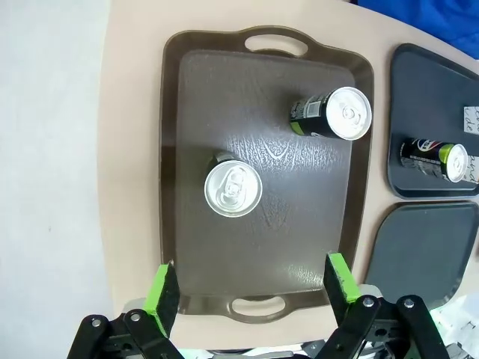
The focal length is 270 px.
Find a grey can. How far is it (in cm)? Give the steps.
Location: (233, 186)
Endpoints: (223, 215), (242, 161)
Apparent size = √((242 − 223)² + (215 − 161)²) = 57 px
Actual size ≈ 5.2 cm
Distance = focal length × actual size ÷ apparent size = 270 × 5.2 ÷ 57 = 24.6 cm
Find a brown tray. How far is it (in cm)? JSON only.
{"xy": [228, 95], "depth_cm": 33.7}
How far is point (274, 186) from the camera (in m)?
0.37
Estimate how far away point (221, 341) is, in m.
0.41
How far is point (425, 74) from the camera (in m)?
0.37
